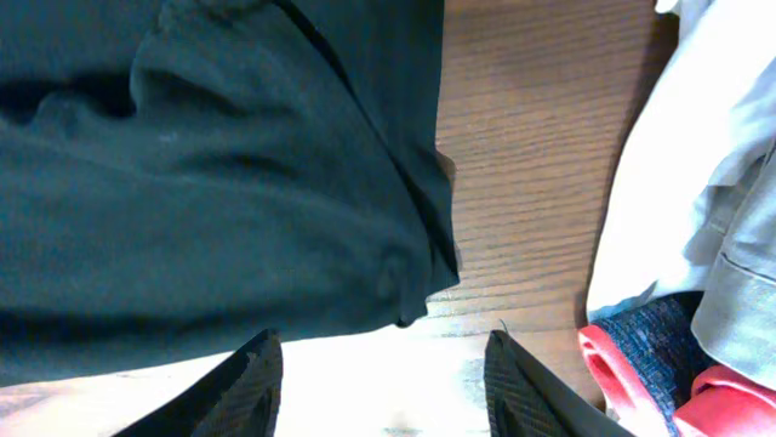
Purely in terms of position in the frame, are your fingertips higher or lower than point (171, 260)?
lower
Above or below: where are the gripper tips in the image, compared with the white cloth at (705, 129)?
below
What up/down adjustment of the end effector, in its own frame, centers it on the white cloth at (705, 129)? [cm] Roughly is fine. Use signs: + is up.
4
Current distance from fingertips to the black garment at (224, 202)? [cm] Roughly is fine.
13
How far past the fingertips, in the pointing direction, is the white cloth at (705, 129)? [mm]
85
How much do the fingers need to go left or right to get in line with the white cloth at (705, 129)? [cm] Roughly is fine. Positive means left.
-13
